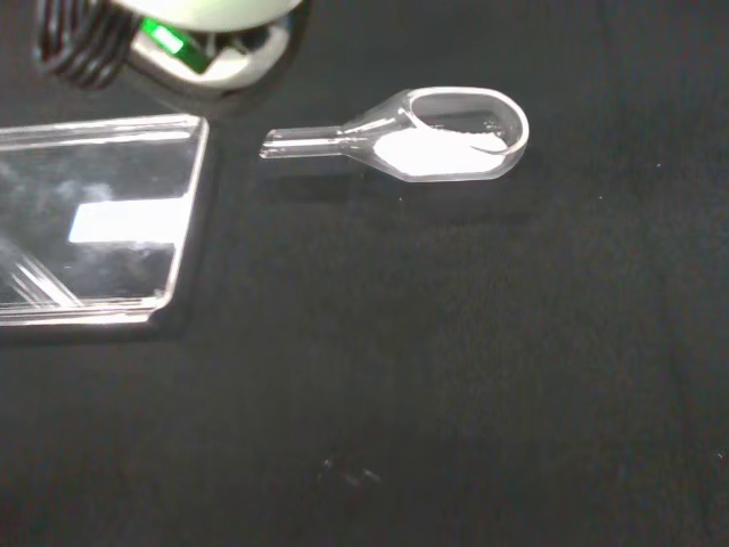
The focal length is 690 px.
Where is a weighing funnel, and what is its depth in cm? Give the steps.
Position in the image: (440, 136)
Opposite edges: (263, 140), (529, 131)
Span in pixels = √((529 − 263)² + (140 − 131)²) = 266 px
Physical span ≈ 11.1 cm
Distance from the camera = focal length × physical span / span in pixels = 690 × 11.1 / 266 = 28.8 cm
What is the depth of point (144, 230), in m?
0.285
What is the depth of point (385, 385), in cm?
23.7
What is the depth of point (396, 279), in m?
0.257
